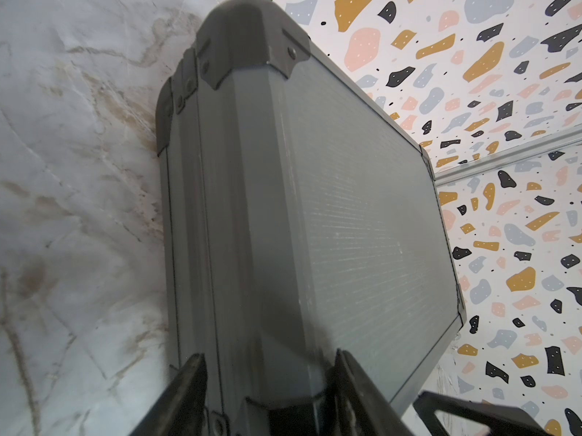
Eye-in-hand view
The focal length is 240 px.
Input: Let me know the depth of the spot at pixel (170, 388).
Output: Roughly 0.06 m
Input: Work out which of the spot at pixel (454, 208) and the spot at pixel (533, 46) is closer to the camera.
Output: The spot at pixel (533, 46)
Input: Say which is more distant from the camera: the spot at pixel (469, 26) or the spot at pixel (331, 223).
Output: The spot at pixel (469, 26)
Input: Is the spot at pixel (383, 387) nearer than 0.2 m to the camera or not? Return a boolean.
Output: True
Input: Estimate the distance from the camera to the spot at pixel (521, 175).
Output: Roughly 0.66 m
Input: Roughly how far is the spot at pixel (170, 388) from the spot at pixel (521, 175) in the actual scene?
Output: Roughly 0.85 m
